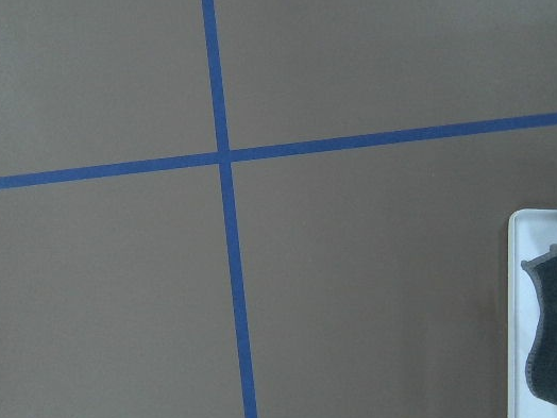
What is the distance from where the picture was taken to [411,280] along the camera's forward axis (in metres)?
0.401

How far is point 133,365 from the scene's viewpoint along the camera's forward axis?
1.287 ft

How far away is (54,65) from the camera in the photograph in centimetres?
41.2

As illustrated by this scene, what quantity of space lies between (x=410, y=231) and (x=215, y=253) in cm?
15.9

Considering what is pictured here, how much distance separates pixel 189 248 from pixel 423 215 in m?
0.191

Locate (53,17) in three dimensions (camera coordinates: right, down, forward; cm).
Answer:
(-19.2, -16.3, 41.5)

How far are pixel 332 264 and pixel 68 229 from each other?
218 millimetres

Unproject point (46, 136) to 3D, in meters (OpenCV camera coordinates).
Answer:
(-0.194, -0.061, 0.407)

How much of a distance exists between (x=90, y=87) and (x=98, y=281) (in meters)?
0.162

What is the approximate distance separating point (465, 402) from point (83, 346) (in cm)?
30.7

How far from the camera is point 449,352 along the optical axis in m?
0.397

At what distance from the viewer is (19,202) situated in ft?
1.318

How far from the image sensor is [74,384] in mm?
391

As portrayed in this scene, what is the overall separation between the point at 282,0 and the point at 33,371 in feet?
1.210

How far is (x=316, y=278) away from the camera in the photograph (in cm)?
40.0

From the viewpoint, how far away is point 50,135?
1.334ft

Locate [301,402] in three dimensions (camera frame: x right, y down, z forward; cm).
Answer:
(1.8, 15.3, 39.2)

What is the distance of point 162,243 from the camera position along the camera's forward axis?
40.1 centimetres
